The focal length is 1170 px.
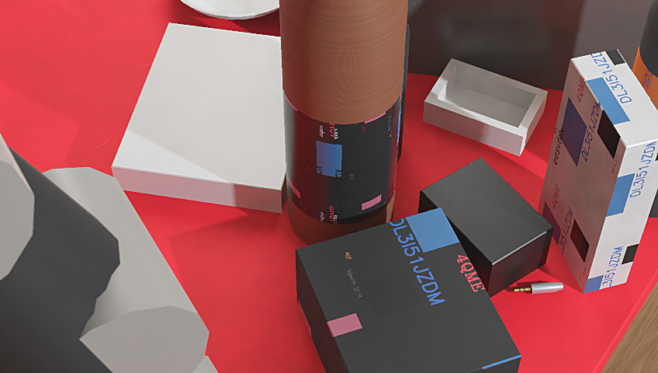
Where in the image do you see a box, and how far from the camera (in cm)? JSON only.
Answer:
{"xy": [209, 121], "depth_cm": 100.4}

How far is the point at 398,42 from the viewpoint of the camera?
2.625ft

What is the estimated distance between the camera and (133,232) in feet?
1.77

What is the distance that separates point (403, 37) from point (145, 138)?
0.28 metres

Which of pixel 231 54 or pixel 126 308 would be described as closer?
pixel 126 308

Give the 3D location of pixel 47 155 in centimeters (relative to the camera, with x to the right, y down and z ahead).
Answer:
(-24.4, -2.7, 101.9)

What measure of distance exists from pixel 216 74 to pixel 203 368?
41.3 cm

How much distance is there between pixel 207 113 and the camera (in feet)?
3.31

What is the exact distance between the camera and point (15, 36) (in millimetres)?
1115

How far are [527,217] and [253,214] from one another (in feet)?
0.74

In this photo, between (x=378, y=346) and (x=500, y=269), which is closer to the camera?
(x=378, y=346)

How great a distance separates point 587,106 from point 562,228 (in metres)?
0.14

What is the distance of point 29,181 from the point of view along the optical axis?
449 millimetres

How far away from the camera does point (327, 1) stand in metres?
0.76

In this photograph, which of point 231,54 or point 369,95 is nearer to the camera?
point 369,95

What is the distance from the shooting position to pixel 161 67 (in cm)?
104.5

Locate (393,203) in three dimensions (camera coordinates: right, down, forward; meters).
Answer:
(0.053, 0.014, 0.955)

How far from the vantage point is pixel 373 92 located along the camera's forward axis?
0.82 meters
